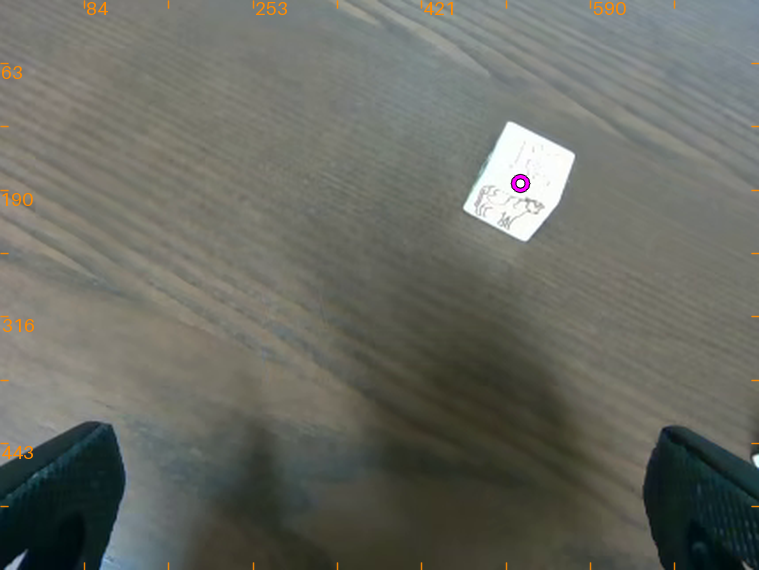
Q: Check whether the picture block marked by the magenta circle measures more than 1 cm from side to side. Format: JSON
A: {"estimate": true}
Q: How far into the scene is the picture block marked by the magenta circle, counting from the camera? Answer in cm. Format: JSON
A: {"estimate_cm": 21.7}
